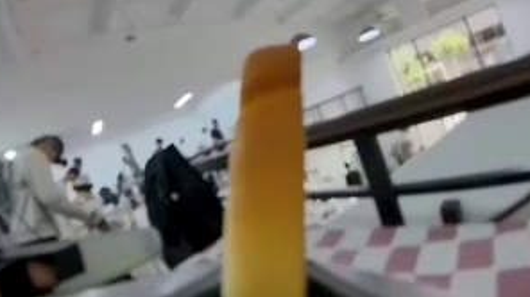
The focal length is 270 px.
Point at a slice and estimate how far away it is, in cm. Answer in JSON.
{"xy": [269, 235], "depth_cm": 7.3}
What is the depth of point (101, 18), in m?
3.706
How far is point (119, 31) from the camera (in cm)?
425.7
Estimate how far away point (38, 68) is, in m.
3.660
